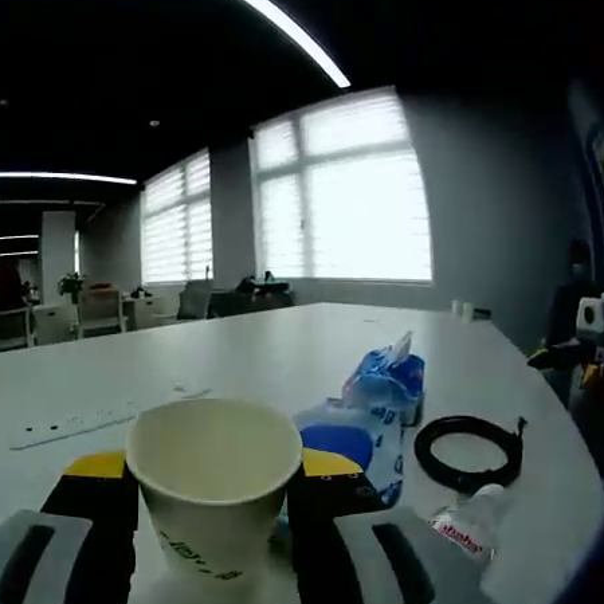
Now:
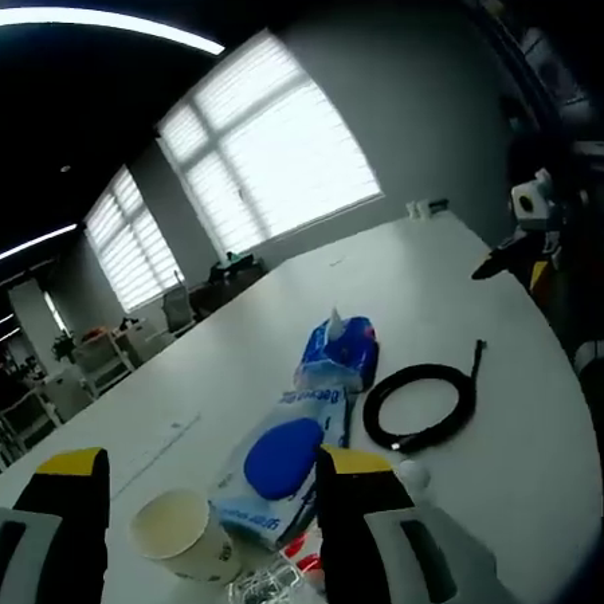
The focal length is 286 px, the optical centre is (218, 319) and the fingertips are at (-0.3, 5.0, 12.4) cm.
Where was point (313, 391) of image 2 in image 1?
[366, 404]
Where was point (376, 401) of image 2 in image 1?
[427, 438]
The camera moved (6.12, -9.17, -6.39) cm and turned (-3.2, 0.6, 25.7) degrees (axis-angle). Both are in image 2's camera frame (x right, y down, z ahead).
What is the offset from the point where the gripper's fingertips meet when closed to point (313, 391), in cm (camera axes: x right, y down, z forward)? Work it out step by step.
Match in image 1: (366, 404)
Lens distortion: noticeable, but triangulation still works here
Corrected for the turn = (366, 404) rotated by (3.2, -0.6, -25.7) degrees = (379, 317)
Shift in y = 317 - 391 = -74 px
Pixels from centre = 317 - 319 = -2 px
Depth = (focal length * move down - pixels from centre * move ahead) / shift = (286 * (-9.17) - (-2) * (-6.39)) / (-74) = (-2622.62 - 12.78) / (-74) = -2635.4 / (-74) = 35.6 cm
Right of the camera: about 12.5 cm
Down from the camera: about 9.5 cm
Offset = (right, down, depth) - fingertips = (12.5, 9.5, 35.6) - (-0.3, 5.0, 12.4) = (12.8, 4.5, 23.2) cm
Between the fingers? no
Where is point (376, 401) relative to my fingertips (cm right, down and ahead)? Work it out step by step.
Match in image 1: (427, 438)
Lens distortion: too large to triangulate
Depth: about 28.6 cm
Right of the camera: about 18.4 cm
Down from the camera: about 9.6 cm
Offset = (right, down, depth) - fingertips = (18.4, 9.6, 28.6) - (-0.3, 5.0, 12.4) = (18.7, 4.6, 16.2) cm
Between the fingers? no
